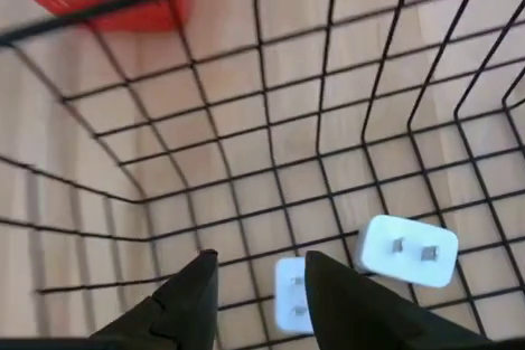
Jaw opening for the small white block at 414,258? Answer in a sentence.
A grasp on the small white block at 414,258 requires a jaw opening of about 2.7 cm.
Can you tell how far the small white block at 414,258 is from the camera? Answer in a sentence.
The camera sees the small white block at 414,258 at a depth of 16.4 cm.
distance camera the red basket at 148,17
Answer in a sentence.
In this image, the depth of the red basket at 148,17 is roughly 23.8 cm.
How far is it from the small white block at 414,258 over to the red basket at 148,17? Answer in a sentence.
As the crow flies, the small white block at 414,258 to the red basket at 148,17 is 21.5 cm.
